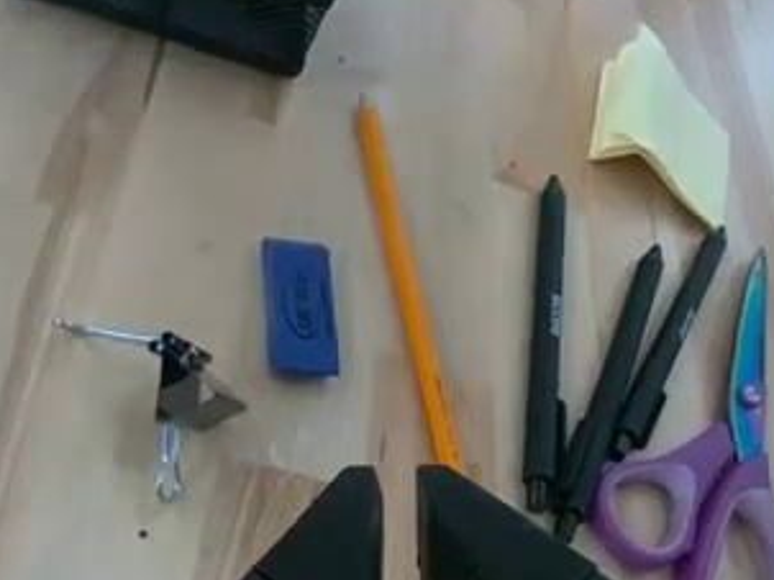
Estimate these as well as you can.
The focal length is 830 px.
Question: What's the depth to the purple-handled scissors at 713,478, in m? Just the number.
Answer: 0.282

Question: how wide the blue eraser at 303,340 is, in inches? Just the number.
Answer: 0.8

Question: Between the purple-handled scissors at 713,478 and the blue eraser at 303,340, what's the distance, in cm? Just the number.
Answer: 15.0

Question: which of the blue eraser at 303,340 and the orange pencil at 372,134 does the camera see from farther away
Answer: orange pencil

